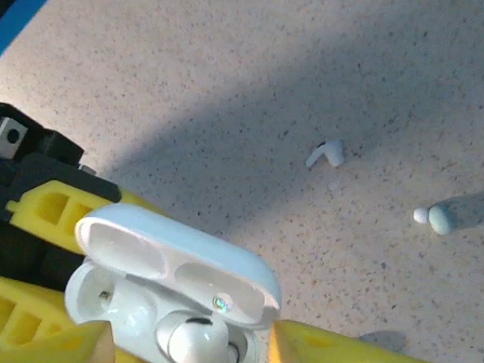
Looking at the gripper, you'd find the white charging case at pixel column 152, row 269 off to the left in this shot.
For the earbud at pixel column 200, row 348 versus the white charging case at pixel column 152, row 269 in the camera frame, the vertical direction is down.
